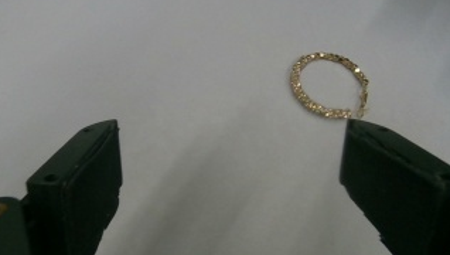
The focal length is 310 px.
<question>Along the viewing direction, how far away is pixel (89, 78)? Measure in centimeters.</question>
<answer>16.2</answer>
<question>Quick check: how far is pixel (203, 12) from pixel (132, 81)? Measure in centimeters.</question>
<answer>6.6</answer>
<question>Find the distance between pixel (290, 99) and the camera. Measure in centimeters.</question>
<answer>16.8</answer>
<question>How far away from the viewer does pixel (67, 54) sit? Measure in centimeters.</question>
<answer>16.7</answer>
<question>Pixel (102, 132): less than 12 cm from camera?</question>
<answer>yes</answer>
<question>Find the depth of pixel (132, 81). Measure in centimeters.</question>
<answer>16.3</answer>
